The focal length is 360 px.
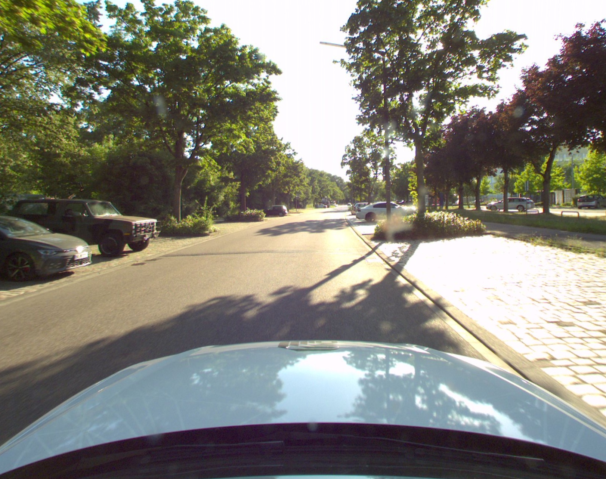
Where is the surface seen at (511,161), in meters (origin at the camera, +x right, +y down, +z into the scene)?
(17.97, -6.70, 30.76)

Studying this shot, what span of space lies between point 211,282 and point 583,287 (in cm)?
659

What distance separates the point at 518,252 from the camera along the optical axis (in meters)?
9.92

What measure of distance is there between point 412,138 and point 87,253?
39.0 feet

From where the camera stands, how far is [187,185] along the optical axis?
32291 mm

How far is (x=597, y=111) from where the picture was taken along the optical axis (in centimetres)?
1802

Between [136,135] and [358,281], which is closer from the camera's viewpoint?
[358,281]

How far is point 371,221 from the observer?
90.3ft

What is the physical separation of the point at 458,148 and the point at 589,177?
1770 cm

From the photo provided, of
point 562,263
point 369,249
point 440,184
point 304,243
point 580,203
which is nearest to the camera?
point 562,263

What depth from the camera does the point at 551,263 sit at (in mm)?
8132

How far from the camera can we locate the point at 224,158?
33.2m

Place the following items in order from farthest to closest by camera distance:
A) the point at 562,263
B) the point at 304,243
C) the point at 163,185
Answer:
1. the point at 163,185
2. the point at 304,243
3. the point at 562,263

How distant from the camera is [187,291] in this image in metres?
6.82

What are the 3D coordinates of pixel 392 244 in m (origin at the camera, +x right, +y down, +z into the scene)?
(3.29, 0.14, 13.37)

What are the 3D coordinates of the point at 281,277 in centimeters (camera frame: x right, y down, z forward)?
(-47, 77, 776)

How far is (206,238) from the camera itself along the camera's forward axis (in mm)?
18632

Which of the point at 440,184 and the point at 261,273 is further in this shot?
the point at 440,184

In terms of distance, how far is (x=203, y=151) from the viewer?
67.7 feet

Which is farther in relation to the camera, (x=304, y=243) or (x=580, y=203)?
(x=580, y=203)

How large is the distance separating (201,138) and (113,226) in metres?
10.5

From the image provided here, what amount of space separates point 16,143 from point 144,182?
25.5ft

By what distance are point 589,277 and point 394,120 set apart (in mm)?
9428
